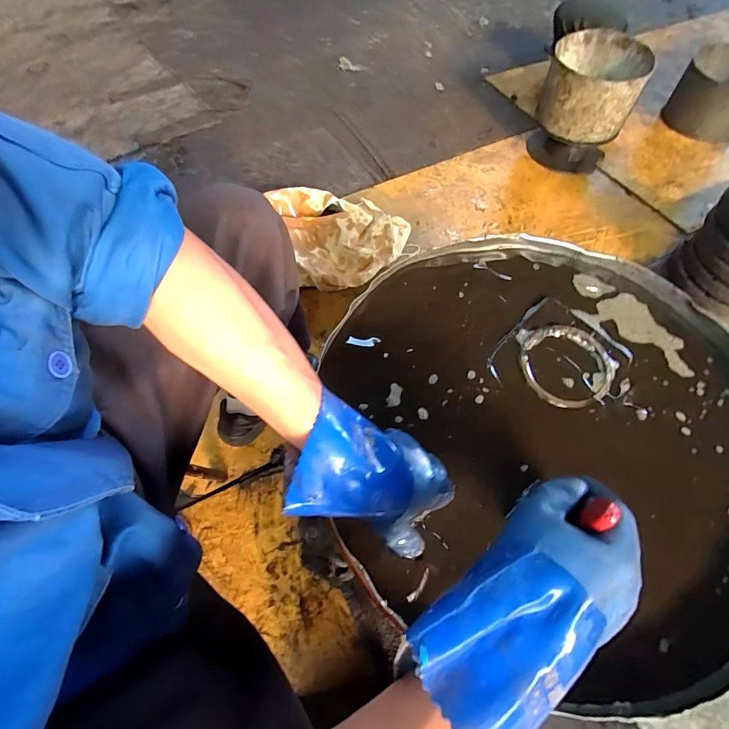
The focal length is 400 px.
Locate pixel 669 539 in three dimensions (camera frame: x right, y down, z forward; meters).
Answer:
(0.335, 0.192, 0.444)

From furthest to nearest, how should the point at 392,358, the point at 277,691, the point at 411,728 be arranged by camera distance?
1. the point at 392,358
2. the point at 277,691
3. the point at 411,728

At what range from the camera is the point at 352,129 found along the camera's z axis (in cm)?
142.9

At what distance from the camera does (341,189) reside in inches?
51.21

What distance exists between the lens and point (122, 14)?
171.9 cm

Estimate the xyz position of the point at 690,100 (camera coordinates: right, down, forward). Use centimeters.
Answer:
(115.9, -93.9, 143.7)

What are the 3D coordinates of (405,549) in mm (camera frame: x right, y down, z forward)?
(41, 187, 408)

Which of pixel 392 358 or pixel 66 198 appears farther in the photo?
pixel 392 358

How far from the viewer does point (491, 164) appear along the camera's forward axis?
1.38m

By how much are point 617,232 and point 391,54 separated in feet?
3.98

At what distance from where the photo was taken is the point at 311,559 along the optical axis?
77.2cm

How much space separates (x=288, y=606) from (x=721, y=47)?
2.28 m

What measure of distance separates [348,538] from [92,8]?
7.911 feet

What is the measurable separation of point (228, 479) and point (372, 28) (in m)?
1.91

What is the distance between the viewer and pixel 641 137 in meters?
1.48

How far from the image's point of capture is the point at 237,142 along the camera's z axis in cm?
139.3

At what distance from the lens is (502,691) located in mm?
210

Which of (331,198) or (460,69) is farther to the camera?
(460,69)

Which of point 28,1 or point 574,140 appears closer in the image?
point 574,140

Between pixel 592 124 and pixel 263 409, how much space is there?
142.0 centimetres

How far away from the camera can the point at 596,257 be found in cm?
62.5

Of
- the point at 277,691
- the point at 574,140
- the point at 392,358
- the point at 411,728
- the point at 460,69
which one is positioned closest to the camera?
the point at 411,728

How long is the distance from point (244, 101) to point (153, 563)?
5.326ft
